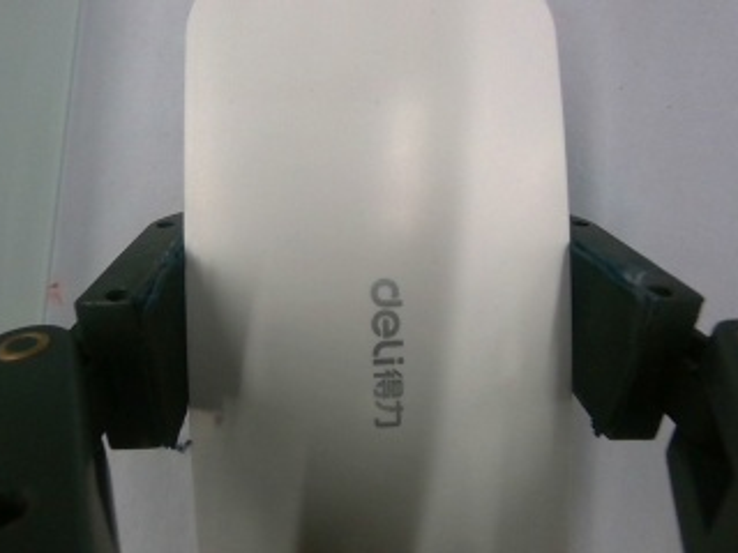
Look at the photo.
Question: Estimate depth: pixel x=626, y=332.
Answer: approximately 7.9cm

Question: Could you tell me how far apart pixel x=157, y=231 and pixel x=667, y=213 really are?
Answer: approximately 11.0cm

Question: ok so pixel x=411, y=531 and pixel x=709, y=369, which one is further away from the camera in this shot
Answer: pixel x=411, y=531

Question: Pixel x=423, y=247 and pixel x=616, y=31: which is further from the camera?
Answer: pixel x=616, y=31

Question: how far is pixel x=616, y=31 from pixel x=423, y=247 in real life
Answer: approximately 7.2cm

